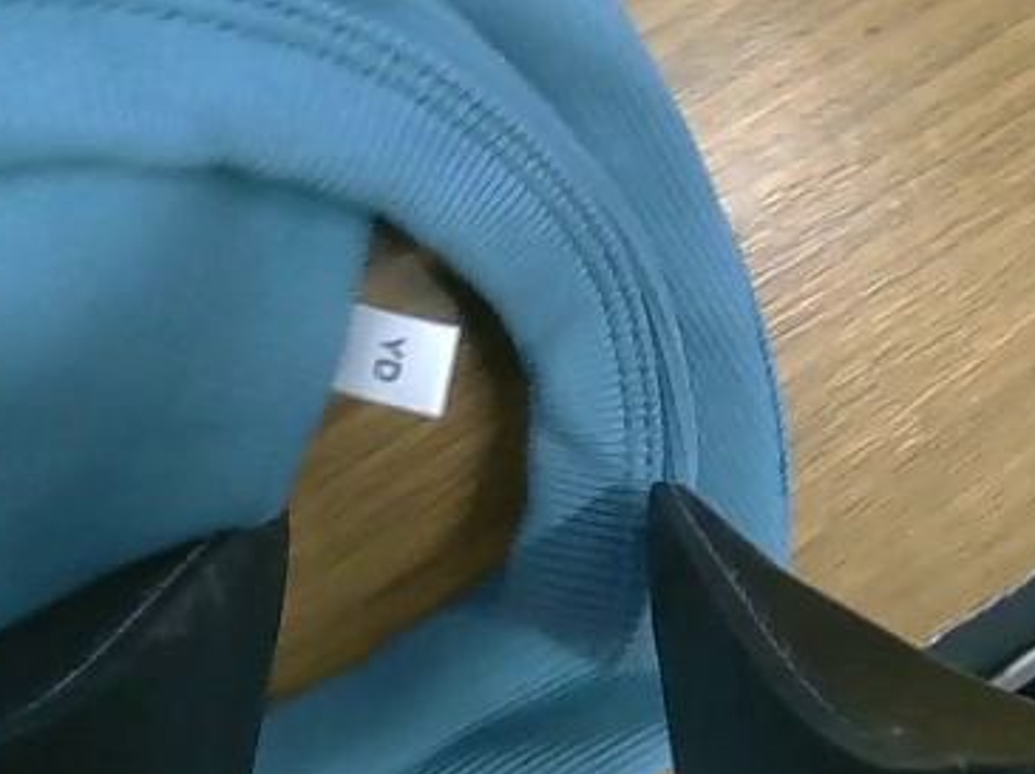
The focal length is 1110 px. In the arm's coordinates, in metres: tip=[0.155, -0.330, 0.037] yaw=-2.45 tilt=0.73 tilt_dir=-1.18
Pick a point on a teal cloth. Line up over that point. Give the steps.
Teal cloth: at (46, 18)
Going straight down, the gripper lands at: (431, 467)
Offset right in the picture ≈ -0.046 m
Offset up in the picture ≈ 0.061 m
Picture right, in the arm's axes = (cos(yaw), sin(yaw)) = (cos(-2.45), sin(-2.45)) = (-0.770, -0.638)
Picture up, in the arm's axes = (-sin(yaw), cos(yaw)) = (0.638, -0.770)
Move = offset right × picture right + offset up × picture up = -0.046 × (-0.770, -0.638) + 0.061 × (0.638, -0.770) = (0.074, -0.018) m
Goal = tip + move = (0.155, -0.330) + (0.074, -0.018) = (0.229, -0.348) m
Distance to move = √(0.074² + (-0.018)²) = 0.076 m
Already lined up (within 0.02 m)? 0.076 ≥ 0.02, so no
